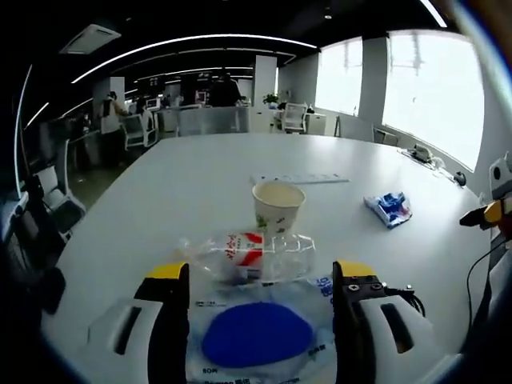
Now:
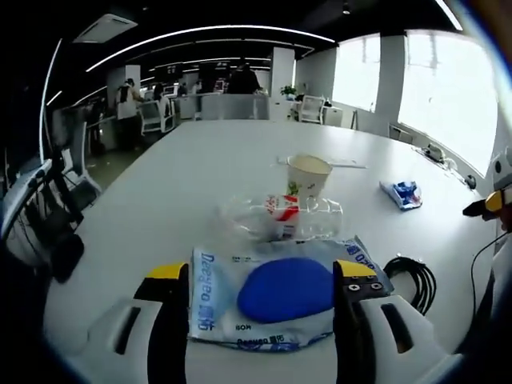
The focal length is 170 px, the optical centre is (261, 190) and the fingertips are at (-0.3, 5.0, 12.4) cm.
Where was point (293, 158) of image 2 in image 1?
[259, 190]
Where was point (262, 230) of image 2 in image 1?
[224, 274]
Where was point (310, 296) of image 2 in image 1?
[278, 343]
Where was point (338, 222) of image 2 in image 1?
[311, 259]
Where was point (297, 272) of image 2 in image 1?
[264, 318]
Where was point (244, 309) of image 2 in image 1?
[208, 355]
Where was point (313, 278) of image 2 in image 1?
[282, 325]
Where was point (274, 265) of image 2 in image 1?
[239, 310]
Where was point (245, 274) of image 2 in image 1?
[209, 319]
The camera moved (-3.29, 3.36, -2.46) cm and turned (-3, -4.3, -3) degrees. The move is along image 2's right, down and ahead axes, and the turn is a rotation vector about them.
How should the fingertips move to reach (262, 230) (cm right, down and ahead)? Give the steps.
Match in image 1: (224, 274)
Lens distortion: too large to triangulate
Estimated depth ≈ 20.9 cm
Right of the camera ≈ 0.1 cm
Down from the camera ≈ 5.1 cm
From the fingertips = (right, down, depth) − fingertips = (0.1, 5.1, 20.9) − (-0.3, 5.0, 12.4) = (0.4, 0.1, 8.5) cm
Between the fingers? no
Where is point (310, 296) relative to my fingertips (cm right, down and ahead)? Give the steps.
Match in image 1: (278, 343)
Lens distortion: too large to triangulate
Estimated depth ≈ 14.1 cm
Right of the camera ≈ 5.0 cm
Down from the camera ≈ 10.7 cm
From the fingertips = (right, down, depth) − fingertips = (5.0, 10.7, 14.1) − (-0.3, 5.0, 12.4) = (5.3, 5.7, 1.7) cm
Between the fingers? no
